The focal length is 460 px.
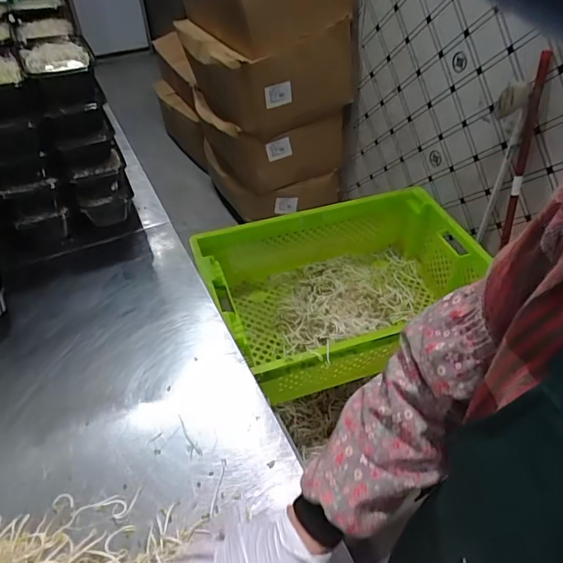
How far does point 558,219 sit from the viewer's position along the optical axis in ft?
0.917

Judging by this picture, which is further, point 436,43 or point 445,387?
point 436,43

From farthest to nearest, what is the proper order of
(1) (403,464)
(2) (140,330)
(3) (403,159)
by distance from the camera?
1. (3) (403,159)
2. (2) (140,330)
3. (1) (403,464)

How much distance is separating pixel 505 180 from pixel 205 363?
1152 millimetres

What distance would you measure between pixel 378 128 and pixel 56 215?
1.368 meters

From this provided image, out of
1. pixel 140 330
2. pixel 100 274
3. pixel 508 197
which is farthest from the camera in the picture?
pixel 508 197

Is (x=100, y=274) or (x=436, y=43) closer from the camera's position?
(x=100, y=274)

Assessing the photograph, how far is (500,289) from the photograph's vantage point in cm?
32.9

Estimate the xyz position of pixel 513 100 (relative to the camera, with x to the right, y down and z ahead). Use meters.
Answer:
(0.609, -0.477, 1.217)

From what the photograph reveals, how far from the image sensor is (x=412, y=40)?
1.586 meters

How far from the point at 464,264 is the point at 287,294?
426mm

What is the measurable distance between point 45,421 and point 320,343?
56.3 centimetres

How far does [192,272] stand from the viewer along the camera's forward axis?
89.4 centimetres

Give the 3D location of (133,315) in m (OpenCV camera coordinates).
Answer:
(-0.261, 0.059, 0.814)

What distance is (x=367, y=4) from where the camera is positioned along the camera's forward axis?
1708 mm

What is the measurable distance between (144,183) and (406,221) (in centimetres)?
68.1

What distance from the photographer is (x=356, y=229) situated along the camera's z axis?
3.996 feet

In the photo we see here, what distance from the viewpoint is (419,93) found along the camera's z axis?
5.369 feet

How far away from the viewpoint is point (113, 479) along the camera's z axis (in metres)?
0.605

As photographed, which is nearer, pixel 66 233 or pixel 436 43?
pixel 66 233

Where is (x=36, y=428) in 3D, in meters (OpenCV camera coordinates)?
(-0.349, 0.209, 0.659)

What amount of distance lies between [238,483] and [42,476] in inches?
10.20

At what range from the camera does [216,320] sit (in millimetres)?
803
